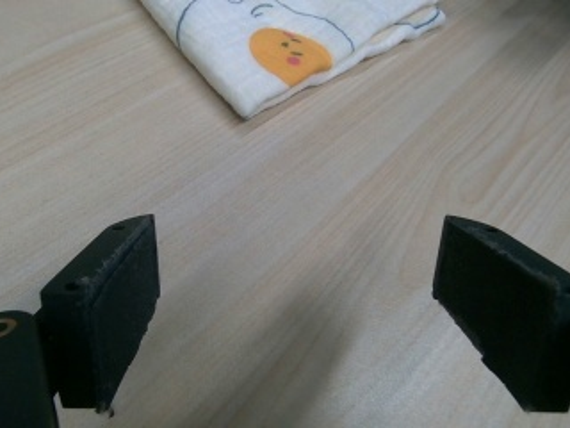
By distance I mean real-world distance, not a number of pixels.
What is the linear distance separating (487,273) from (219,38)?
13.0 centimetres

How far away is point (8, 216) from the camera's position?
115mm

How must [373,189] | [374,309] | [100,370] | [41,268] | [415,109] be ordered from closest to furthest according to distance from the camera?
[100,370] < [41,268] < [374,309] < [373,189] < [415,109]

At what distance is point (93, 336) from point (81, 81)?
117 mm

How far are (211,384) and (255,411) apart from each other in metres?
0.01

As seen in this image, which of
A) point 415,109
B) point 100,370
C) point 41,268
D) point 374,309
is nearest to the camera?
point 100,370

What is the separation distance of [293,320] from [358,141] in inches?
3.20

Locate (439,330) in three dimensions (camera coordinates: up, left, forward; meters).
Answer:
(-0.040, -0.053, 0.135)

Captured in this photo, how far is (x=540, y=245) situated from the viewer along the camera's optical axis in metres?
0.16

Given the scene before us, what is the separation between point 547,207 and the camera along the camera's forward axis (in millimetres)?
175

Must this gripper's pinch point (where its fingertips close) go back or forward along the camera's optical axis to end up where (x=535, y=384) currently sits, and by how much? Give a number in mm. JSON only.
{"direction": "back", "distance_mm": 44}

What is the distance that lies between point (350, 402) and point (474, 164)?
4.60 inches

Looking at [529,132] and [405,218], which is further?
[529,132]

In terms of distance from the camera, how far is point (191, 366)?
0.11m

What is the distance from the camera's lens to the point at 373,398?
12.0cm

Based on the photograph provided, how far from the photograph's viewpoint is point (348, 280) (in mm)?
135

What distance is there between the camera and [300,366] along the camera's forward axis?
118 millimetres

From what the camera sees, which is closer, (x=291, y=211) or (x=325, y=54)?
(x=291, y=211)

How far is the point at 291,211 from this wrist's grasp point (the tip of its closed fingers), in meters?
0.03

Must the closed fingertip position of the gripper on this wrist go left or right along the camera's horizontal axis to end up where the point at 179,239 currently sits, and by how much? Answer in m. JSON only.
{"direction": "left", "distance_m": 0.038}

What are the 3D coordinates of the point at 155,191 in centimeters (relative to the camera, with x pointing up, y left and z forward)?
(0.8, 4.5, 13.2)

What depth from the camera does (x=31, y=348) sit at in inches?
2.18

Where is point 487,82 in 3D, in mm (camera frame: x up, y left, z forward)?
(68, -104, 205)

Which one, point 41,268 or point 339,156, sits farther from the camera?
point 339,156

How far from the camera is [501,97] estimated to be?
203 millimetres

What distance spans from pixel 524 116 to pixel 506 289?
158mm

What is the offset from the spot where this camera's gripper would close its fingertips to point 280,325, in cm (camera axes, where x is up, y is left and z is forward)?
(-2.8, 0.5, 0.8)
